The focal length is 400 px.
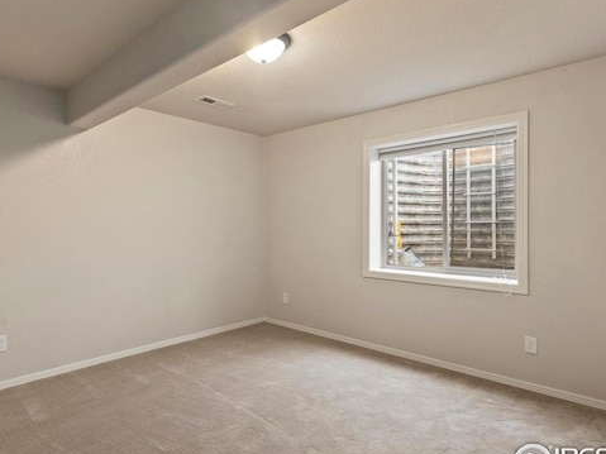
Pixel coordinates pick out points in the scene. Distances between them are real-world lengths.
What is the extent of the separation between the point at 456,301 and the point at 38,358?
3.49m

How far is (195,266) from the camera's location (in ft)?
13.6

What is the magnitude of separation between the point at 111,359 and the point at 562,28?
13.4 feet

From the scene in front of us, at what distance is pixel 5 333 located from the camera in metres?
2.79

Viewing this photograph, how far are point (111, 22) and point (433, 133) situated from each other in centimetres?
267

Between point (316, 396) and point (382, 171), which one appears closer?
point (316, 396)

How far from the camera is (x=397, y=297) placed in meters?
3.84

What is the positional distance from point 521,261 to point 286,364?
2048 mm

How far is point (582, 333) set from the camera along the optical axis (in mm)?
2941

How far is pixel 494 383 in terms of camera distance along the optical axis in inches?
126

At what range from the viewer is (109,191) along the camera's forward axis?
3.42 metres

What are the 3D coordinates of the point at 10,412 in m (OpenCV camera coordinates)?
(-1.91, 1.22, 2.37)

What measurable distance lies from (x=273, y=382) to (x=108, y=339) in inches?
62.9

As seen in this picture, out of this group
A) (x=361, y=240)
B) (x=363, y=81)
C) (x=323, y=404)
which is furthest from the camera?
(x=361, y=240)

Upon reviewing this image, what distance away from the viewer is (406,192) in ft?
14.0

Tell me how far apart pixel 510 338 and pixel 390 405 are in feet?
3.84

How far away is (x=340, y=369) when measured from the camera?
3.37 meters

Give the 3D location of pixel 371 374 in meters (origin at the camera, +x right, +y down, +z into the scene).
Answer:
(0.55, 1.21, 3.27)

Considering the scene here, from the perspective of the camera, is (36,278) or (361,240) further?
(361,240)

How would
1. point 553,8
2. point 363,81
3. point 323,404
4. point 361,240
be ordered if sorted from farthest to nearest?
point 361,240, point 363,81, point 323,404, point 553,8

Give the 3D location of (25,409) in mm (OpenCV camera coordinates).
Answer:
(-1851, 1219, 2433)

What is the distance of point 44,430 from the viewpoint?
217 centimetres

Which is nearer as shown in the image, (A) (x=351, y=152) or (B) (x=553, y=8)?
(B) (x=553, y=8)
